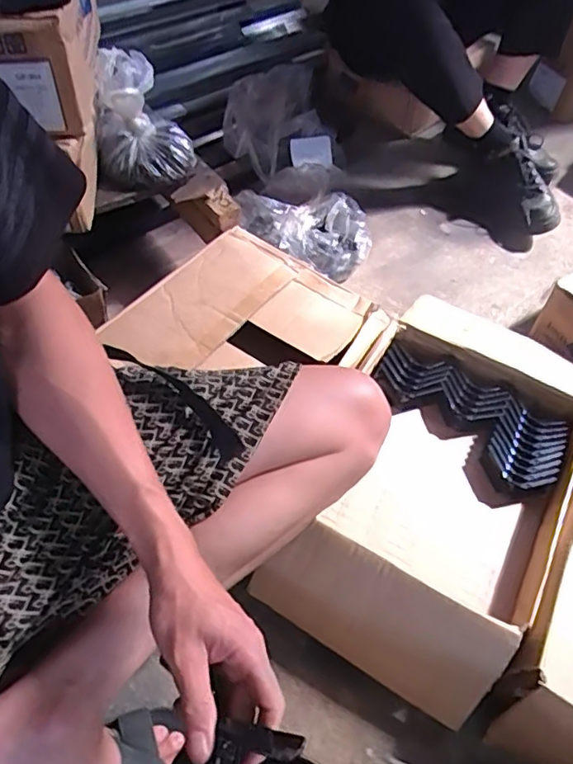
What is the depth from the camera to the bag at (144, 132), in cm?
81.1
